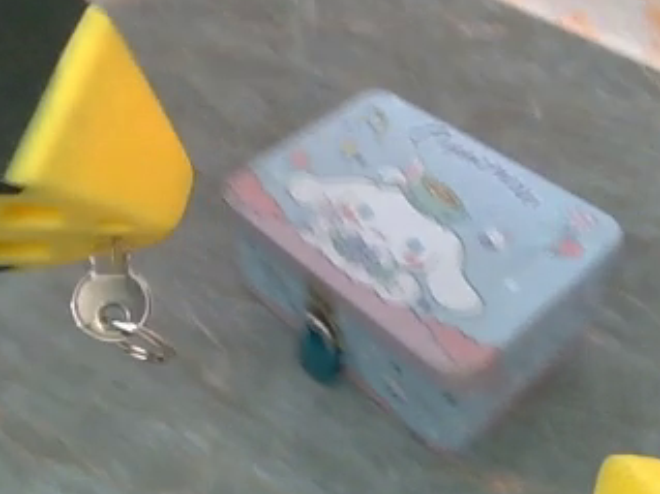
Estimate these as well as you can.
Say the depth of the teal padlock near 319,354. Roughly is fine.
Answer: 0.43 metres.
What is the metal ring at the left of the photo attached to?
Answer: The ring is attached to the silver key.
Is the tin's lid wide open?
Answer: No, it is closed.
From where this photo was taken, how far away is pixel 526,464? Roughly is fine.
Answer: 0.41 metres.
Length of the straight line joining the key near 104,304 and the pale blue cartoon tin near 439,244? Roughly is fine.
Answer: 0.28 metres.
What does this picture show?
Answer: A yellow gripper holds a small silver key near a pale blue cartoon tin fastened with a teal padlock on a grey surface.
